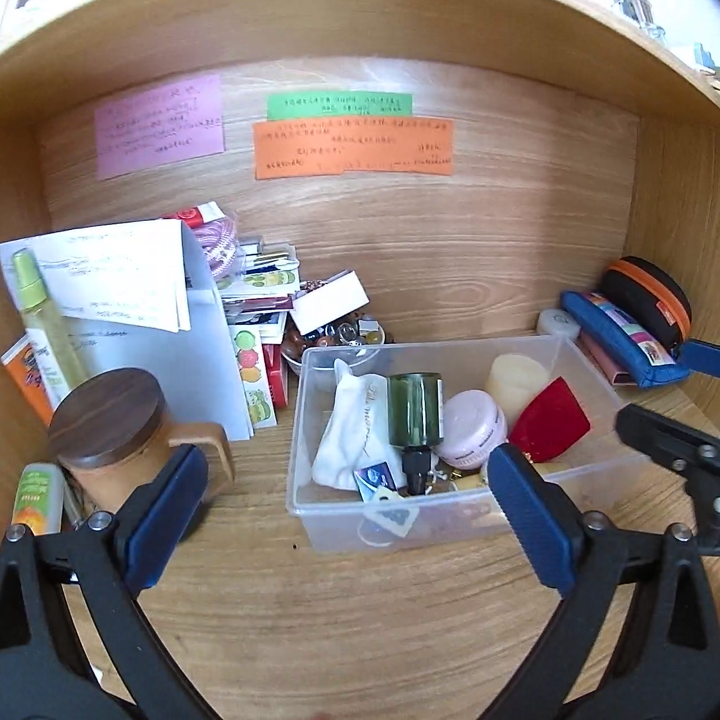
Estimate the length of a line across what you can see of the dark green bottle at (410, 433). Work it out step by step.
Actual span ~ 3.8 cm
Edges: (389, 434), (442, 433)
Apparent span = sqrt((442 - 389)**2 + (434 - 433)**2) = 53 px
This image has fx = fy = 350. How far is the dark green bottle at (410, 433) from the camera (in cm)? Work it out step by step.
Depth = focal length * actual span / apparent span = 350 * 3.8 / 53 = 25.1 cm
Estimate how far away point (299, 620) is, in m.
0.172
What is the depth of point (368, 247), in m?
0.373
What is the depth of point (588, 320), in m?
0.381
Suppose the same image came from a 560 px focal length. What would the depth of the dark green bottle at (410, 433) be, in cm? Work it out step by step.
Depth = focal length * actual span / apparent span = 560 * 3.8 / 53 = 40.2 cm
